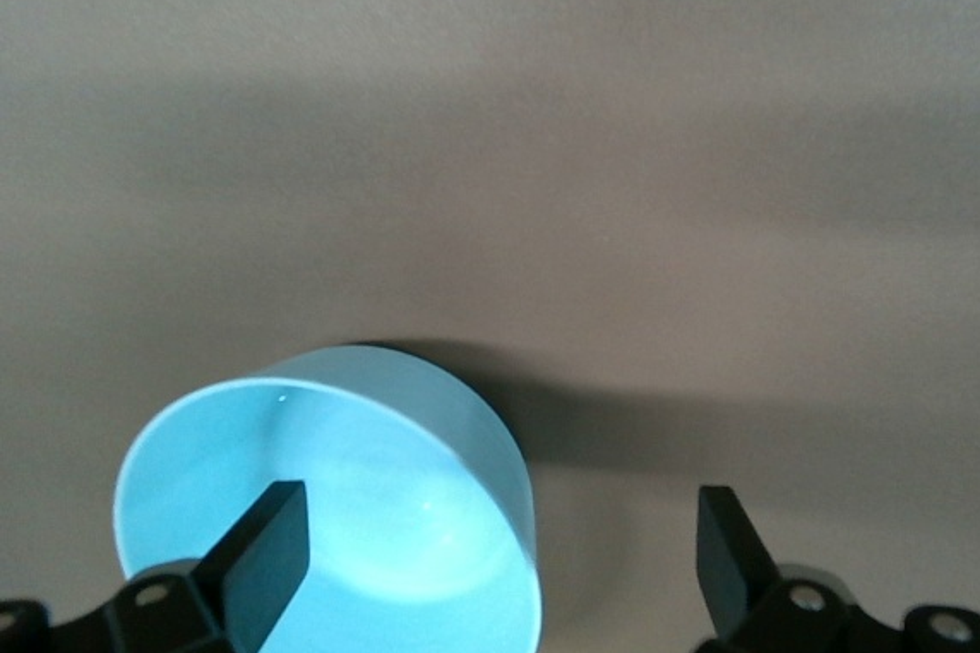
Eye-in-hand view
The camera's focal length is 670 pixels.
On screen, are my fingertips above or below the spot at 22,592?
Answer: above
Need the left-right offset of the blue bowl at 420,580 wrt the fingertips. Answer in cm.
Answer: left 3.3 cm
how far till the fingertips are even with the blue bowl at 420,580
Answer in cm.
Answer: 5.0 cm
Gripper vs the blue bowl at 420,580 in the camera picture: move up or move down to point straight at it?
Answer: down
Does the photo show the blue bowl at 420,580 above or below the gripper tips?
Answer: below
